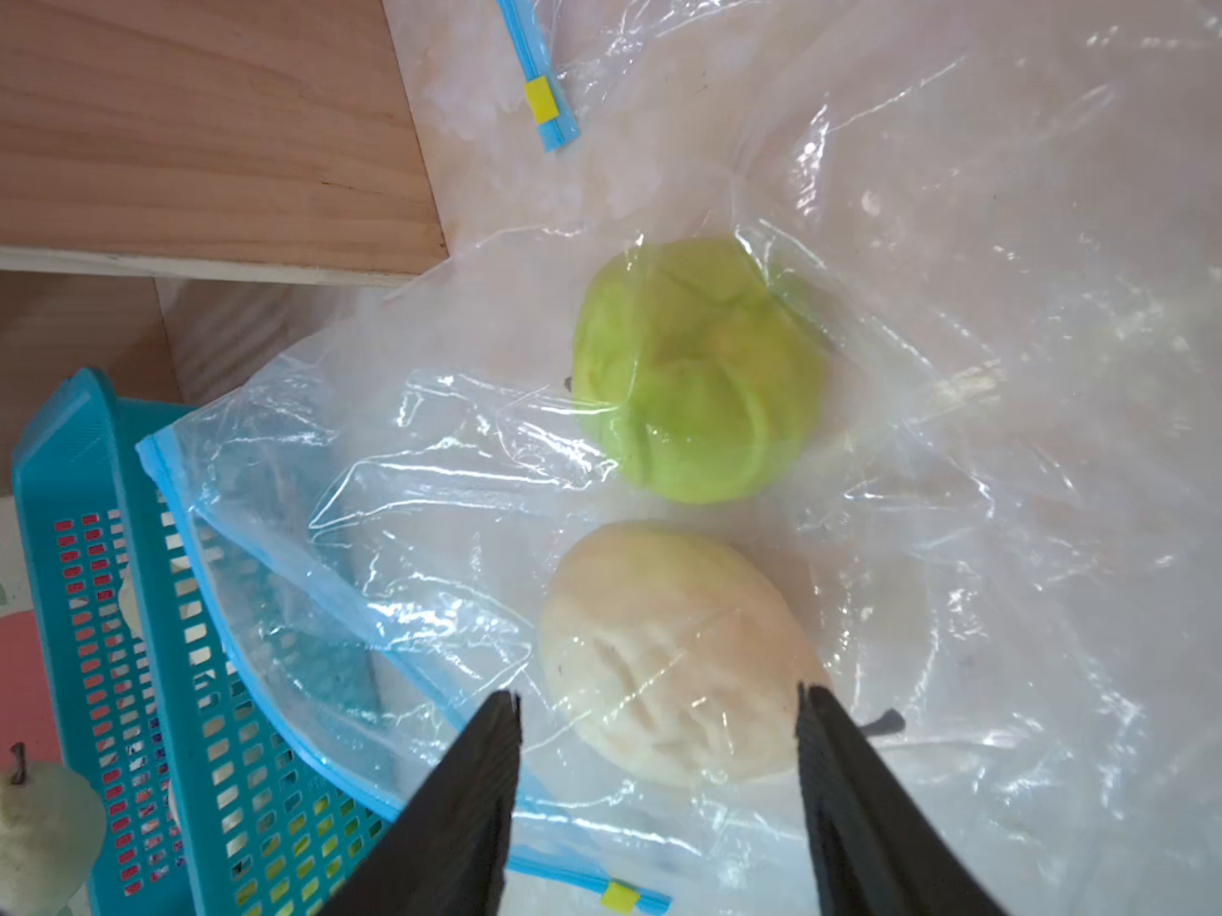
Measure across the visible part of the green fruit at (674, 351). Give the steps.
True size ≈ 6.6 cm
Opposite edges: (605, 266), (776, 478)
Apparent size = √((776 − 605)² + (478 − 266)²) = 272 px
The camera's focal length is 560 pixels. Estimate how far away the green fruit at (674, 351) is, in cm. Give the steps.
Depth = focal length × true size ÷ apparent size = 560 × 6.6 ÷ 272 = 13.6 cm
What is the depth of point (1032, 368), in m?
0.145
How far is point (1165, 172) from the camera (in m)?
0.128
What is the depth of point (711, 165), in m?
0.188
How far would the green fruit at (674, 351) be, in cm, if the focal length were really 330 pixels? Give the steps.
Depth = focal length × true size ÷ apparent size = 330 × 6.6 ÷ 272 = 8.0 cm
